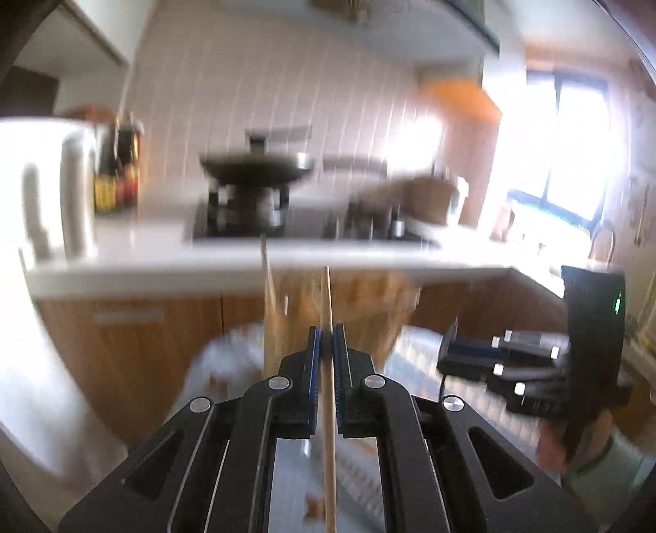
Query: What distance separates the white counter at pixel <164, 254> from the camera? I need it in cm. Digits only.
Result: 34.9
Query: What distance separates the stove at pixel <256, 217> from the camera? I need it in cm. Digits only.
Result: 59.5
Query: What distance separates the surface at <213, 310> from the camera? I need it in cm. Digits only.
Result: 40.0
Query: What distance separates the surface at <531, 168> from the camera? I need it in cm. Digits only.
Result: 111.1
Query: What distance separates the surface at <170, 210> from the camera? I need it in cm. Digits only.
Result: 58.0
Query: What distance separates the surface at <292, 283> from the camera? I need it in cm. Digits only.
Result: 29.5
